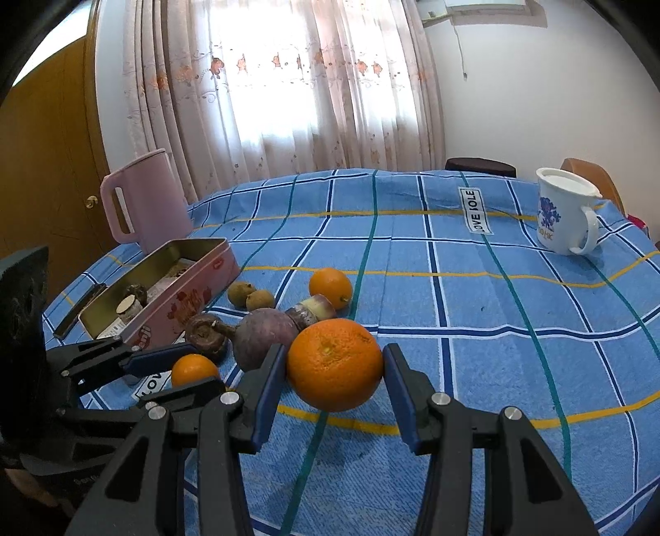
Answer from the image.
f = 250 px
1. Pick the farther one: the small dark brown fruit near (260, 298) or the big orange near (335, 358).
The small dark brown fruit
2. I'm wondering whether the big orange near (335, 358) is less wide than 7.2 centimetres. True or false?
True
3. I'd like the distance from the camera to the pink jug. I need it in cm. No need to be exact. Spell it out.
Forty-two centimetres
